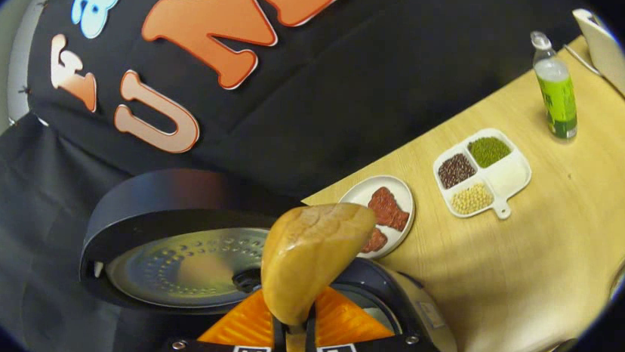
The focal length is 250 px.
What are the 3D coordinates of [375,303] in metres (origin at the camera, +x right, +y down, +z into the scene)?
(0.051, 0.111, 0.160)

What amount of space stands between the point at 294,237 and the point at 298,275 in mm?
18

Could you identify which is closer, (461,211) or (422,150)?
(461,211)

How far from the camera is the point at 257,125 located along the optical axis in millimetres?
552

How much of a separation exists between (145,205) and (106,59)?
2.017 feet

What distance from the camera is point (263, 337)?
7.8 cm

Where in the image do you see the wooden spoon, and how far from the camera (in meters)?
(311,257), 0.079 meters

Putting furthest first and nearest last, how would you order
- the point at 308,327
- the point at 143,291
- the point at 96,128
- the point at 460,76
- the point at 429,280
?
the point at 96,128, the point at 460,76, the point at 429,280, the point at 143,291, the point at 308,327

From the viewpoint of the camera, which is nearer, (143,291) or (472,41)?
(143,291)

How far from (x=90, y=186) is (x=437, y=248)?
3.182 ft

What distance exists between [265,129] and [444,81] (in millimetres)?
429

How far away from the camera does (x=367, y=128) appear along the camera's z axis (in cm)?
54.1

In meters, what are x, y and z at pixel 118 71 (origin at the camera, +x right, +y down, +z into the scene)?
(-0.475, -0.298, 0.402)

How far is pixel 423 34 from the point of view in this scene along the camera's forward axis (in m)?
0.351

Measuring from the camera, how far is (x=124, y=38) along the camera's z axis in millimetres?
335

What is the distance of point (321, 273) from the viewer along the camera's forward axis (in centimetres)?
8.3

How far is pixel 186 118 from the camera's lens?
1.747 ft

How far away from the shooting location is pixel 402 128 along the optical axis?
1.751 ft
